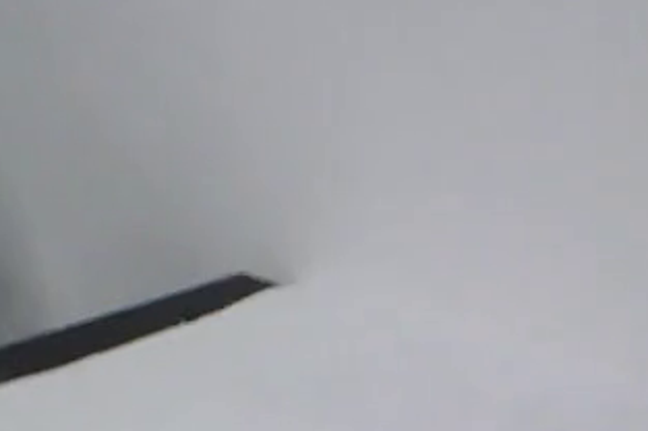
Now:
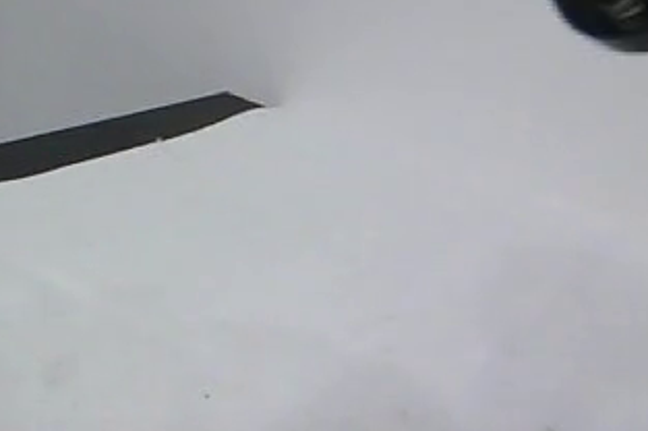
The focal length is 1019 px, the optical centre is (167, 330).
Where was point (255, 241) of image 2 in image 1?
[277, 417]
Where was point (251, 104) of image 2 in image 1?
[267, 283]
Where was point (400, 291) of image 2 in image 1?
out of view
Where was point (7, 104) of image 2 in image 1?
[34, 295]
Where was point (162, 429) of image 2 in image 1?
out of view
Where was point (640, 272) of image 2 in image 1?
out of view
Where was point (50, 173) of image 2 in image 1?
[77, 363]
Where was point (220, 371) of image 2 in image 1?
out of view
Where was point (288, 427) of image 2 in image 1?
out of view
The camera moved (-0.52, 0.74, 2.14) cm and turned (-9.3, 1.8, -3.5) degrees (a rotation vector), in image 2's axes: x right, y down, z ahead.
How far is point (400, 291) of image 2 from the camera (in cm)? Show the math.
In image 1: out of view, so can't triangulate
Estimated depth ≈ 56.6 cm
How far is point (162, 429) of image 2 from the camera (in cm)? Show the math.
In image 1: out of view, so can't triangulate
Estimated depth ≈ 41.6 cm
